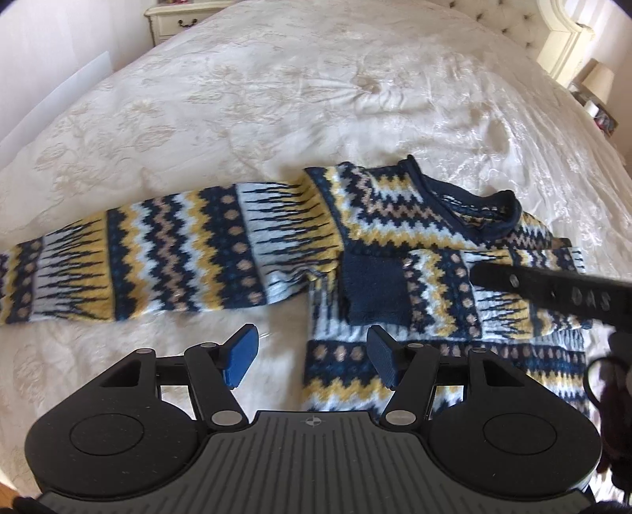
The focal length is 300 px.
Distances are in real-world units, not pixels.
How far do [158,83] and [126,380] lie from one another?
19.45 inches

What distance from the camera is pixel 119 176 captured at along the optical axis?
274 mm

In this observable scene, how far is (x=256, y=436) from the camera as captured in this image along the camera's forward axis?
54 mm

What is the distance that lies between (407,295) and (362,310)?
48mm

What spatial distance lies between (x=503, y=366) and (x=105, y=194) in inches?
14.23

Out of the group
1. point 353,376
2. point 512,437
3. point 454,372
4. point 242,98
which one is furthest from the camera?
point 242,98

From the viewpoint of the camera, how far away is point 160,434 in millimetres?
50

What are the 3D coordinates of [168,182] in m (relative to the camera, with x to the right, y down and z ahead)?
(-0.158, -0.089, 0.285)

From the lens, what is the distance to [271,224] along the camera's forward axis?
281 mm

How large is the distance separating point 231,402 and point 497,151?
1.834 ft

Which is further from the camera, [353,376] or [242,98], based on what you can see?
[242,98]

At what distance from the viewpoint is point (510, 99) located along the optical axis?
62.0 cm

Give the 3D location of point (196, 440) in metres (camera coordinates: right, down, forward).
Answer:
(-0.025, 0.038, 0.051)

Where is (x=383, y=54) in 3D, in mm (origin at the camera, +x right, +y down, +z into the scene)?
(173, -505, 563)

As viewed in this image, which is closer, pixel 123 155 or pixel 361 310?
pixel 361 310

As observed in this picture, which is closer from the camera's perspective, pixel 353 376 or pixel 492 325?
pixel 353 376

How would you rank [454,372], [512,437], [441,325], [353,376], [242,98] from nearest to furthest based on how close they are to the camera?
[512,437], [454,372], [353,376], [441,325], [242,98]

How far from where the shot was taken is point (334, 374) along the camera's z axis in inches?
8.85

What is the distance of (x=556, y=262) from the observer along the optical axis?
32.6cm

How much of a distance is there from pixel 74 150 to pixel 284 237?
324 millimetres

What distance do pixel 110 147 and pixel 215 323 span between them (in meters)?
0.27

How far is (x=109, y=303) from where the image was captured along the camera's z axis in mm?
214

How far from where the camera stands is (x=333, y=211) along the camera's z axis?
296 millimetres
